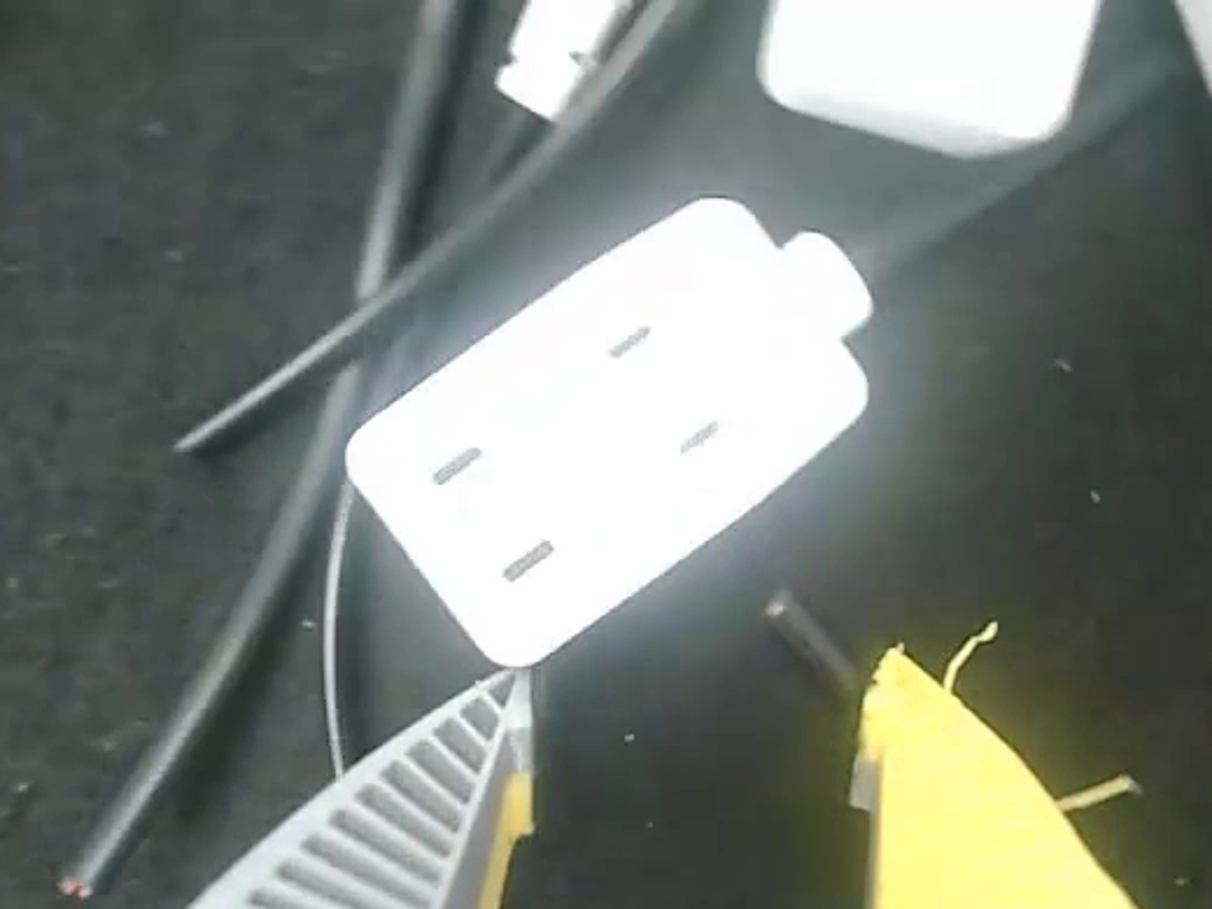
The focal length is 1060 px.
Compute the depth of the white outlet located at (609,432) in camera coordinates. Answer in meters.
~0.111 m

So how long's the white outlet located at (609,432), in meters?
~0.058 m

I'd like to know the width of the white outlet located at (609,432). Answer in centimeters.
~3.1 cm

